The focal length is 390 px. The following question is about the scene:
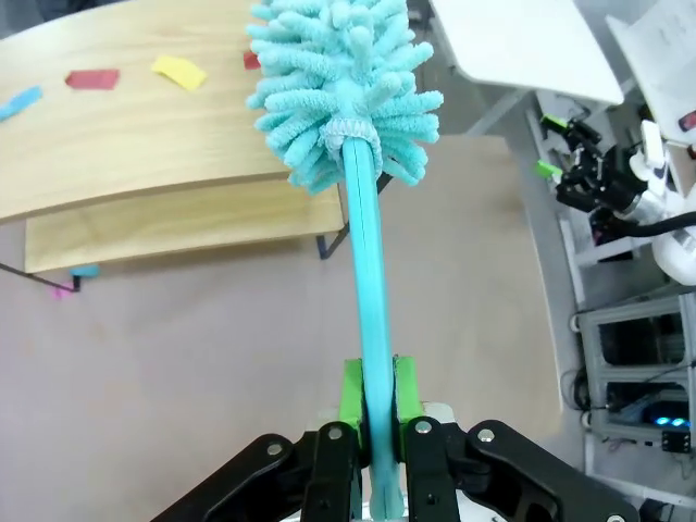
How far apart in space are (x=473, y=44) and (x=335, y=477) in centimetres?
96.0

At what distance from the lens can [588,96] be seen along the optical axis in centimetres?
87.3

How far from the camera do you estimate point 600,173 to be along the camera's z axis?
1.608 feet

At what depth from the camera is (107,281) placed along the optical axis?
0.522 metres

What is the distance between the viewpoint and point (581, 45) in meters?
0.918

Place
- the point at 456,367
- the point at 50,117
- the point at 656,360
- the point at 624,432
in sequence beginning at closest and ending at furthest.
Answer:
the point at 50,117 < the point at 456,367 < the point at 624,432 < the point at 656,360

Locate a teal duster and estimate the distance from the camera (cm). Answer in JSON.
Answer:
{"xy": [344, 92], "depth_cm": 12.9}

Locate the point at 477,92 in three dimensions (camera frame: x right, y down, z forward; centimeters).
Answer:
(61.5, -93.1, 178.0)

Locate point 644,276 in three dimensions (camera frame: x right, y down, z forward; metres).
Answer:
(1.856, -0.002, 2.067)

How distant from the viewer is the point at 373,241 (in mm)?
124

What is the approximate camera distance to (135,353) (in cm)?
51.6

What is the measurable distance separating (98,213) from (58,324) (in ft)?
0.802

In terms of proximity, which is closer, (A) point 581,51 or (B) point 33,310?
(B) point 33,310

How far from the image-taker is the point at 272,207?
438 mm

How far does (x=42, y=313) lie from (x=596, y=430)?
2.215 metres

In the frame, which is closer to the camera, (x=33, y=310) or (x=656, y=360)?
(x=33, y=310)

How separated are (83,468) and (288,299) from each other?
0.440 metres

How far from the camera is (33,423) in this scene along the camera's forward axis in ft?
1.469
